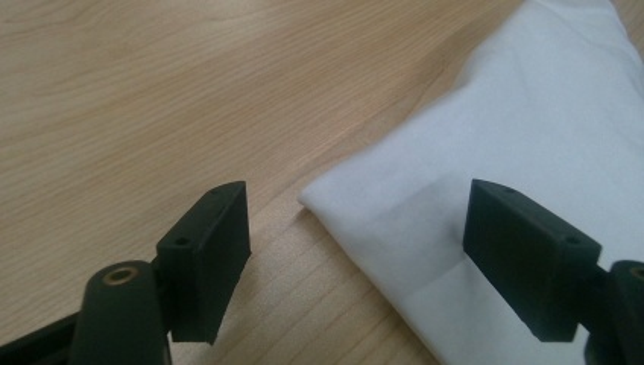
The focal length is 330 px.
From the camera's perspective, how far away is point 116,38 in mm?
155

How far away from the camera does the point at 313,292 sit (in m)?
0.118

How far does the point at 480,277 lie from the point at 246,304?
76mm

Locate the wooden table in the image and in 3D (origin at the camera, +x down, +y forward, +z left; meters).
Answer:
[152, 98], at (-0.037, 0.144, 0.075)

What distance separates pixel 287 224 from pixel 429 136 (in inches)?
2.41

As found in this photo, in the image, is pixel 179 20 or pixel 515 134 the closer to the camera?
pixel 515 134

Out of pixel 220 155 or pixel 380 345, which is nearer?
pixel 380 345

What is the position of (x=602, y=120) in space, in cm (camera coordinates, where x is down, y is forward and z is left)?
(-2.4, 12.8, -10.9)

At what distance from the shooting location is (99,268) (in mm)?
113

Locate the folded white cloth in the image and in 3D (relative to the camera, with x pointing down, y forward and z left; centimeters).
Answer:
[486, 143], at (-1.2, 10.2, -5.1)

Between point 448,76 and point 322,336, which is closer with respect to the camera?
point 322,336

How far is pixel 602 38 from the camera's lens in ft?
0.455

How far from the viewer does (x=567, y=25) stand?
0.456 ft

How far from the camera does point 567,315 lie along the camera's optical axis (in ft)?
0.216

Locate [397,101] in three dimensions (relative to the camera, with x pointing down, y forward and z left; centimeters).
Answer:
(-3.9, 15.9, -3.6)

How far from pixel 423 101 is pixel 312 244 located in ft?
0.295

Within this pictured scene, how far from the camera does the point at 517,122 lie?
0.404 feet

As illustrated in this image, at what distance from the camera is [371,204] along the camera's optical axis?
0.309 ft

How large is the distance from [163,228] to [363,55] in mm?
125
